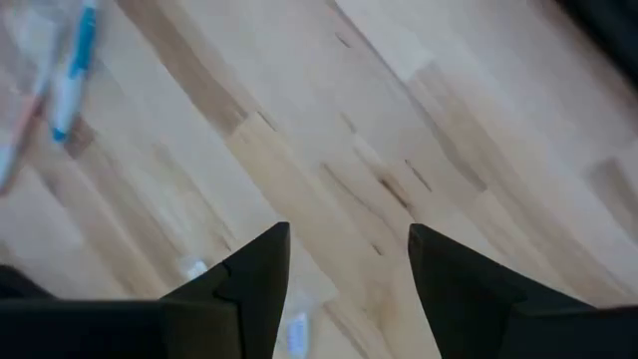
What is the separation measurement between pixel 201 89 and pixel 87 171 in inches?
5.52

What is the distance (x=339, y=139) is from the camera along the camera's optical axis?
23.4 centimetres

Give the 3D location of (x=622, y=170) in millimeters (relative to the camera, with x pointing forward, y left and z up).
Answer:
(194, -184, 6)

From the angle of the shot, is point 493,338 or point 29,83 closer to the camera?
point 493,338

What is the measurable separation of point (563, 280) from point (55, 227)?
0.43 metres

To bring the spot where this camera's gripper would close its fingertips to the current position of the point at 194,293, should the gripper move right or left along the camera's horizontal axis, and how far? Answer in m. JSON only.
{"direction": "left", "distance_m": 0.034}

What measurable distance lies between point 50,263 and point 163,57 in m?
0.24

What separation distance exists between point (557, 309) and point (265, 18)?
0.796ft

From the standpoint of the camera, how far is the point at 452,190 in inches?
8.66

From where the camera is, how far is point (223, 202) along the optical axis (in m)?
0.26

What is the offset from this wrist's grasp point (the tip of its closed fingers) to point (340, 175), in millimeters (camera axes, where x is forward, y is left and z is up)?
(128, -5, 22)

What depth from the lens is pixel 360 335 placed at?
0.820 ft

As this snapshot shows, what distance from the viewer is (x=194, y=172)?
0.873 ft

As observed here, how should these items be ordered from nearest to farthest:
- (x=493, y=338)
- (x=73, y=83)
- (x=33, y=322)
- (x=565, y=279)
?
(x=33, y=322) < (x=493, y=338) < (x=565, y=279) < (x=73, y=83)

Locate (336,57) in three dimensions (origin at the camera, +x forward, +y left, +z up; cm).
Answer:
(22.7, -1.2, 8.7)

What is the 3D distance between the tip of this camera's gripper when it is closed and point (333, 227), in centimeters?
13.6

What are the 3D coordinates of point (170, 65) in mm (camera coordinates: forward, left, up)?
(259, 119, 93)

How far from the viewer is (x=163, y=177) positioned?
274mm

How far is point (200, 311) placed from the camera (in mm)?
45

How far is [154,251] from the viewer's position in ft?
0.94

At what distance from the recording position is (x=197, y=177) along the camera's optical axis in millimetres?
266

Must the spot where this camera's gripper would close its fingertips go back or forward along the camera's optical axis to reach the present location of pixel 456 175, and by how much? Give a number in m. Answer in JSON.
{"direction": "forward", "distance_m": 0.109}

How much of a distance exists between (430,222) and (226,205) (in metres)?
0.16

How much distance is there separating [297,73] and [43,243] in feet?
1.00

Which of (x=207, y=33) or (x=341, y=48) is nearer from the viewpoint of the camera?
(x=341, y=48)

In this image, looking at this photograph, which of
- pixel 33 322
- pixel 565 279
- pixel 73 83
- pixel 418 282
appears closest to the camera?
pixel 33 322

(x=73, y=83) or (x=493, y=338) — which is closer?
(x=493, y=338)
